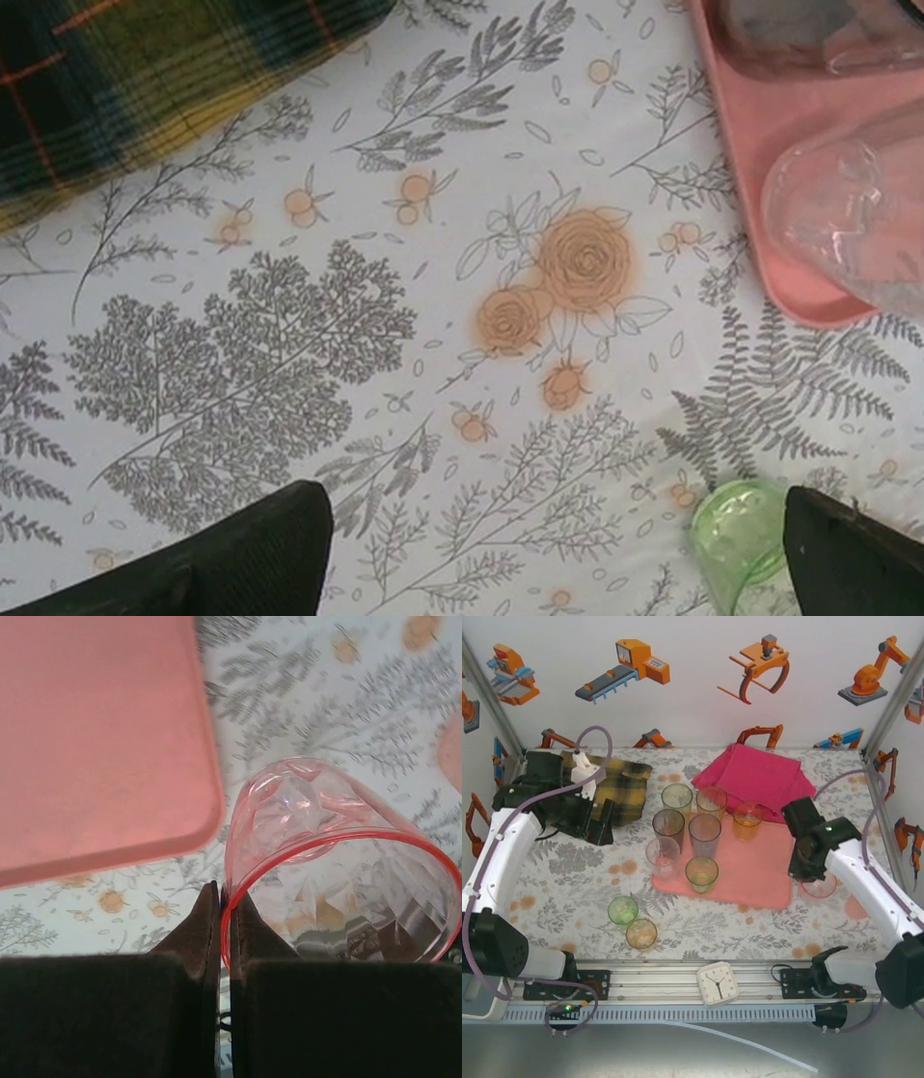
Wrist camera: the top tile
Determine the left-right offset of the tray located at (744, 111) from the fingertips. Give it in inches. Count right as positive.
Answer: +3.1
Along the direction of approach, how far does the tray located at (744, 111) lie ahead of the tips, in inches?
Answer: 8.4
